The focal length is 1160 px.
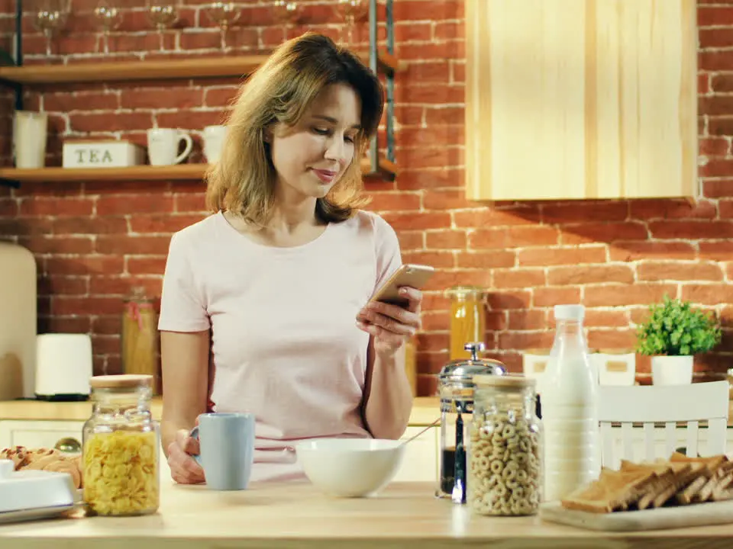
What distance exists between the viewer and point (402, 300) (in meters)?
1.79

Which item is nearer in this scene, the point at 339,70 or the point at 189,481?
the point at 189,481

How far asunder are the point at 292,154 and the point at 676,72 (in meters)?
1.73

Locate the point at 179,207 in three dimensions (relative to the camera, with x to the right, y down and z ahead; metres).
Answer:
(-0.66, -0.24, 4.09)

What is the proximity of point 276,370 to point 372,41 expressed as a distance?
5.88ft

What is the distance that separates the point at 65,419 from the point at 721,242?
218cm

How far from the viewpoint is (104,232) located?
13.6 feet

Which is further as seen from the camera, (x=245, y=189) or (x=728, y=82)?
(x=728, y=82)

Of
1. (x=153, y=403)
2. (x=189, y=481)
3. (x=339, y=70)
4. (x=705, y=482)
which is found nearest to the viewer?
(x=705, y=482)

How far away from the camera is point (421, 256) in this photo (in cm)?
395

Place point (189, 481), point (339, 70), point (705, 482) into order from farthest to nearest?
point (339, 70) → point (189, 481) → point (705, 482)

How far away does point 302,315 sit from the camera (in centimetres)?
215

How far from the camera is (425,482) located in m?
1.88

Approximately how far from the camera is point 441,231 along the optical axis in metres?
3.94

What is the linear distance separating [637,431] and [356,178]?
178 centimetres

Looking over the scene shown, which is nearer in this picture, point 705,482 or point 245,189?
point 705,482

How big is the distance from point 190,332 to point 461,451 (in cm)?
74

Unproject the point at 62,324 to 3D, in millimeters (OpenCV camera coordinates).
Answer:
(-1083, 178, 4152)

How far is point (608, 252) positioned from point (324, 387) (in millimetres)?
1955

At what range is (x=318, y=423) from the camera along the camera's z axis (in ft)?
6.99

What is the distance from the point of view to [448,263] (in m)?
3.94

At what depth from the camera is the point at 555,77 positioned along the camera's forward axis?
3531mm

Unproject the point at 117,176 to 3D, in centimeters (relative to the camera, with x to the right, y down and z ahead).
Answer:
(-86, -34, 402)
